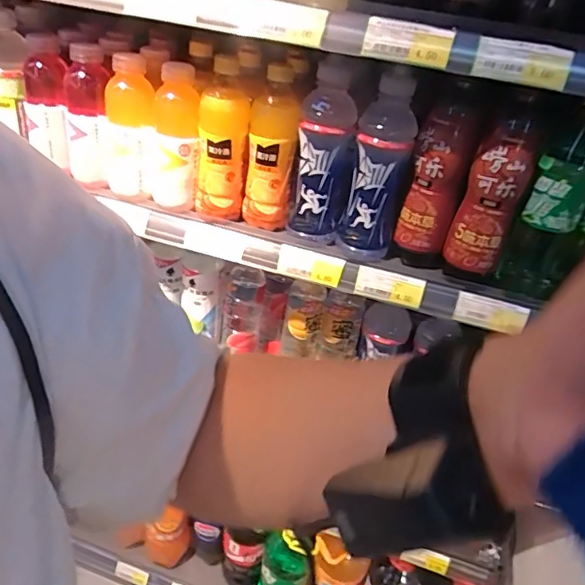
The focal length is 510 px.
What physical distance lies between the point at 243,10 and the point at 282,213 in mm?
254

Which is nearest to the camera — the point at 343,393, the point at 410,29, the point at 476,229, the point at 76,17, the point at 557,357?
the point at 557,357

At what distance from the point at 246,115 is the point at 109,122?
19.2 cm

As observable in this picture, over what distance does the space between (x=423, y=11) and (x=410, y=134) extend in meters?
0.142

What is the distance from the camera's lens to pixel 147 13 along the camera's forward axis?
548mm

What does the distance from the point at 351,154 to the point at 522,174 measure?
22.6cm

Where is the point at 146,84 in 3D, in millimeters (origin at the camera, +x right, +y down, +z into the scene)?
(-189, -269, 655)

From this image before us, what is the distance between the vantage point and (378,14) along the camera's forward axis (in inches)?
18.81

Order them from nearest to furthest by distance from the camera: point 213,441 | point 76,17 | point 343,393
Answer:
point 343,393
point 213,441
point 76,17

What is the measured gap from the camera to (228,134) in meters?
0.631

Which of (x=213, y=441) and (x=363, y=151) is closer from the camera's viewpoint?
(x=213, y=441)

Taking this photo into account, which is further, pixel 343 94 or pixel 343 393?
pixel 343 94

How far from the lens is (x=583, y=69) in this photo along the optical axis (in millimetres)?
447

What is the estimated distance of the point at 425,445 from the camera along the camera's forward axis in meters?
0.174

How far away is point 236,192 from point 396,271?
0.241 metres

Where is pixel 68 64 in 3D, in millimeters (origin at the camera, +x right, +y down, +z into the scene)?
(-296, -301, 668)

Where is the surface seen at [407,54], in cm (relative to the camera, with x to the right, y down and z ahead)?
(10.9, -22.6, 48.0)

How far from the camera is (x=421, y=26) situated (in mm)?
467

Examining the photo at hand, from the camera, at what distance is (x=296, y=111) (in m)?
0.614

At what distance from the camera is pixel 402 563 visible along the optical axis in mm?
940

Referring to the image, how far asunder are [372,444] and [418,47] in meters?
0.414

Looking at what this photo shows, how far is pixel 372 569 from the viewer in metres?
1.008

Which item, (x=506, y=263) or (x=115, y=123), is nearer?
(x=506, y=263)
